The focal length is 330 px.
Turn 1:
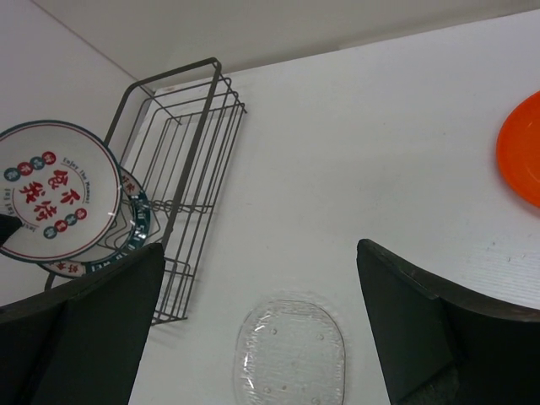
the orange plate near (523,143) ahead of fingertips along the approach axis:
17.6 cm
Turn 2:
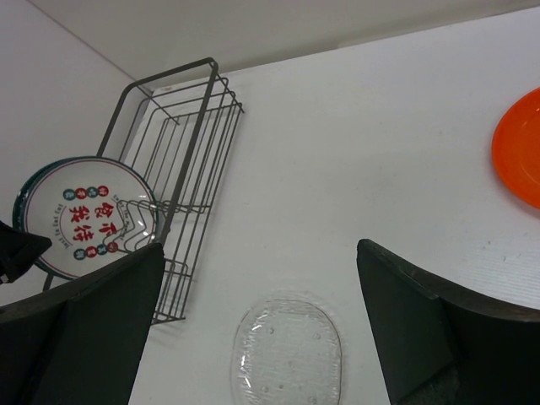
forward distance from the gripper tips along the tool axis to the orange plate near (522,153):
16.5 cm
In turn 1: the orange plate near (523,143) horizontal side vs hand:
right
